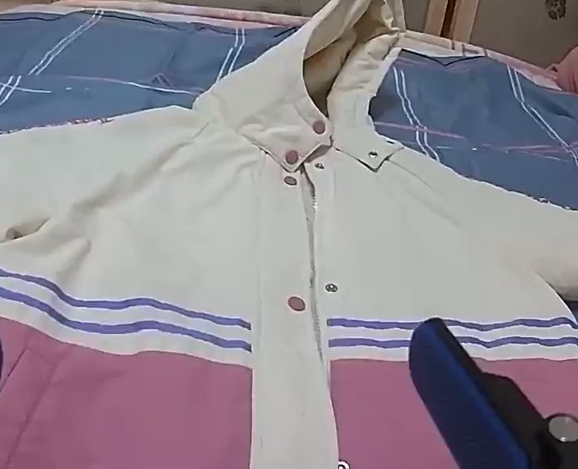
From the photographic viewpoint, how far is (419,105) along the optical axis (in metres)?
0.825

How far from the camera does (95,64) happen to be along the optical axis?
690mm

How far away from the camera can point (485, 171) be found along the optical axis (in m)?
0.677

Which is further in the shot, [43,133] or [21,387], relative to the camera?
[43,133]

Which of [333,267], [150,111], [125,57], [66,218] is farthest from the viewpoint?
[125,57]

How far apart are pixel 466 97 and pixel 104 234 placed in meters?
0.738

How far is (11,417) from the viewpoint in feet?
0.796

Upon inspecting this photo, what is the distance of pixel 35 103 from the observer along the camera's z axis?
22.14 inches

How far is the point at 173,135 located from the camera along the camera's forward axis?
1.675 ft

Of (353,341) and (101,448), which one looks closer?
(101,448)

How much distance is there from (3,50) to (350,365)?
0.768 m

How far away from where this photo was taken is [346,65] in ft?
2.221

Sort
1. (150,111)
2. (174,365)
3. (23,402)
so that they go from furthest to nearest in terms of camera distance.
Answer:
(150,111)
(174,365)
(23,402)

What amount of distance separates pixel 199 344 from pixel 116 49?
1.996 ft

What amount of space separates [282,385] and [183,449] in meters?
0.083

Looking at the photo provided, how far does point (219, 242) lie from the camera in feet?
1.431

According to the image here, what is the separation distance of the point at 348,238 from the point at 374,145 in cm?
16.6

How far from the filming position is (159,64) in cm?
71.9

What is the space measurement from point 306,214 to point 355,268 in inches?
3.54

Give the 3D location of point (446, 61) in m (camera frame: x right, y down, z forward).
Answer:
(0.361, -0.371, 1.023)

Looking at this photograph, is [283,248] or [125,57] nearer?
[283,248]

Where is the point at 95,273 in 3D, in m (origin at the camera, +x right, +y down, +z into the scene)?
(-0.147, 0.032, 0.361)

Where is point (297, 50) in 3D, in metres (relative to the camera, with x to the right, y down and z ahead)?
(0.014, -0.205, 0.534)
